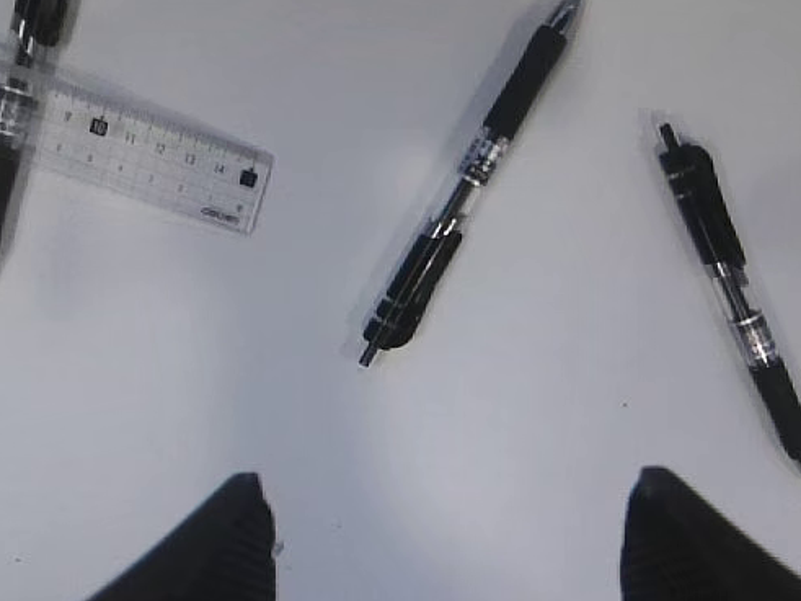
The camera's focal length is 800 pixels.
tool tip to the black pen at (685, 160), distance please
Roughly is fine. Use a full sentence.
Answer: The separation between the fingertips and the black pen at (685, 160) measures 19 cm.
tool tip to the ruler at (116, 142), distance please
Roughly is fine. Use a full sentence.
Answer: The separation between the fingertips and the ruler at (116, 142) measures 21 cm.
